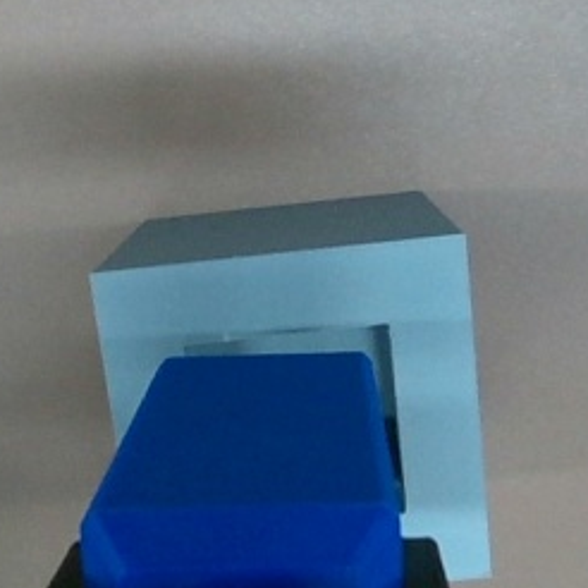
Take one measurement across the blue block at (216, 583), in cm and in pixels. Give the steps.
Physical size ≈ 4.4 cm
Opposite edges: (87, 586), (403, 579)
Size in the image = √((403 − 87)² + (586 − 579)²) = 316 px
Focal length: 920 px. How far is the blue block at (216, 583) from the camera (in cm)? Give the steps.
Depth = focal length × physical size / size in the image = 920 × 4.4 / 316 = 12.8 cm
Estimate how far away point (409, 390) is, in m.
0.227
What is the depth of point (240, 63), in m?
0.290
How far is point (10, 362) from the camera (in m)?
0.304
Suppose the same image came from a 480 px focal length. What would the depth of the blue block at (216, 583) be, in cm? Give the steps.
Depth = focal length × physical size / size in the image = 480 × 4.4 / 316 = 6.7 cm
